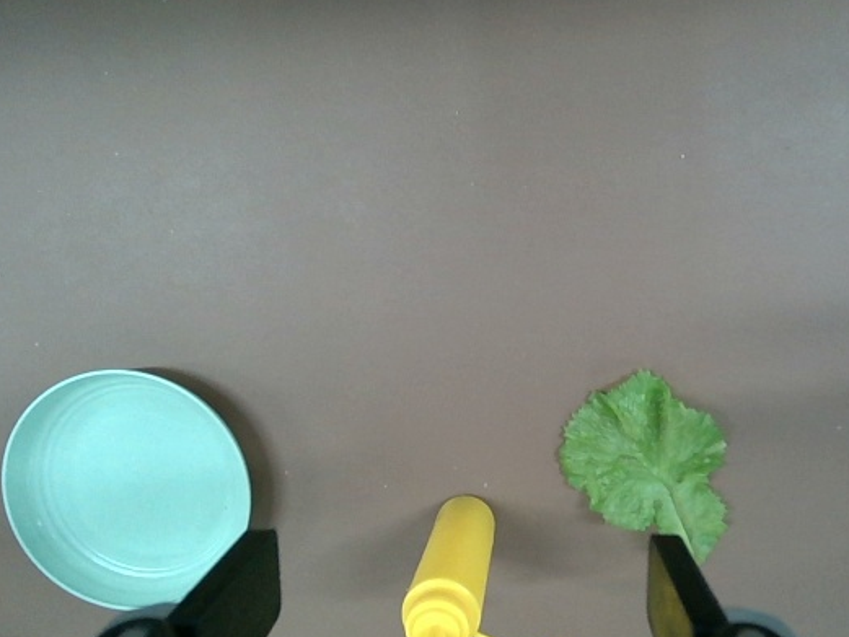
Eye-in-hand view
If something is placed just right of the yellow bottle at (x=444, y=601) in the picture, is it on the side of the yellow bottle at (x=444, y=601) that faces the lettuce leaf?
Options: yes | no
yes
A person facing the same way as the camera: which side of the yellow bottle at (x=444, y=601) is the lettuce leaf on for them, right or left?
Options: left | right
right
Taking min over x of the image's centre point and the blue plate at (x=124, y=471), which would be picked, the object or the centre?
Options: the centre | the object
the object
